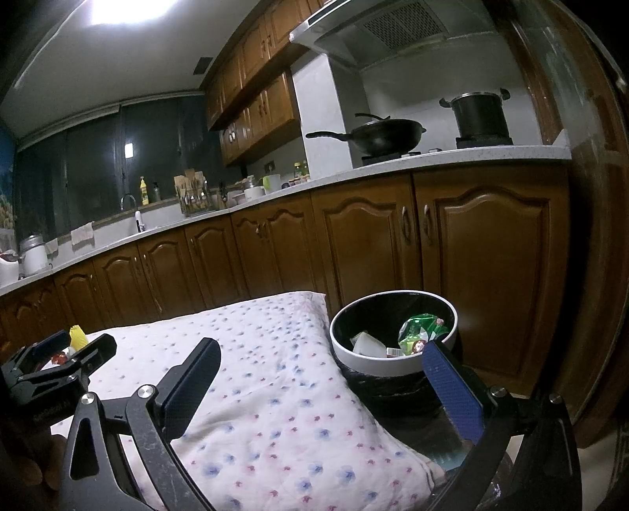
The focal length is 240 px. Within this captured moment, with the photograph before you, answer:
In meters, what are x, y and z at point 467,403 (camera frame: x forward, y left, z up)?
(0.063, -0.052, -0.047)

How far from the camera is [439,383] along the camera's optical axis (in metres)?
0.09

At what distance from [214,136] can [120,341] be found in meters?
2.33

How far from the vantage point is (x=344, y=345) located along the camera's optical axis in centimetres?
36.6

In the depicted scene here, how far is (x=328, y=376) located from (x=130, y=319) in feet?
5.08

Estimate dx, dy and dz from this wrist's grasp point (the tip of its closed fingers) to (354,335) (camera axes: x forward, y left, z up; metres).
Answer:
(0.281, -0.060, -0.078)

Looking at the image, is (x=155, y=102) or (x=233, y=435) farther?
(x=155, y=102)

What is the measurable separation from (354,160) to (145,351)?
1157mm

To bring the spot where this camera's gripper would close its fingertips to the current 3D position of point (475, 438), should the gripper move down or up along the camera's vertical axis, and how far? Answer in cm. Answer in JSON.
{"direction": "down", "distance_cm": 2.0}

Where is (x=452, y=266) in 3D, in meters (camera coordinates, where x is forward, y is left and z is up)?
(0.614, -0.380, 0.010)

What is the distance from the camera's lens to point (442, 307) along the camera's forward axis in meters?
0.37

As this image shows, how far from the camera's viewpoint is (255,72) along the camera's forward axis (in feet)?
3.82

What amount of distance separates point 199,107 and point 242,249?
1773mm

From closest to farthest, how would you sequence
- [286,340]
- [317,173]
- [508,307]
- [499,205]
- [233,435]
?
[233,435] → [286,340] → [499,205] → [508,307] → [317,173]

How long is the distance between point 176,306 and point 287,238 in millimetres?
929

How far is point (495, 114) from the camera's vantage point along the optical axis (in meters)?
0.51

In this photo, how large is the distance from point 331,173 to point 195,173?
1266 millimetres

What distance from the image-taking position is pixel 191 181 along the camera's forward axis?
1.72 m

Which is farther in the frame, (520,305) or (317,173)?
(317,173)

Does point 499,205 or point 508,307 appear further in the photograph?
point 508,307

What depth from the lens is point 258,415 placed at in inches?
9.48

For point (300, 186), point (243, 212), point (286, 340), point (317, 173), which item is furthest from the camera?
point (243, 212)

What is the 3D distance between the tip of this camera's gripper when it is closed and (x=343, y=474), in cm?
14.8

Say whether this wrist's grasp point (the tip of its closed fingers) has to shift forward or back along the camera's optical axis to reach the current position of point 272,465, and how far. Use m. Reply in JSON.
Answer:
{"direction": "forward", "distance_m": 0.044}

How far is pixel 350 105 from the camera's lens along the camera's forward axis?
1.07 m

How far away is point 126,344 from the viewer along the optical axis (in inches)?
17.46

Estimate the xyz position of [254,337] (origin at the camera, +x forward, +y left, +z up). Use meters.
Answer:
(0.427, 0.120, -0.126)
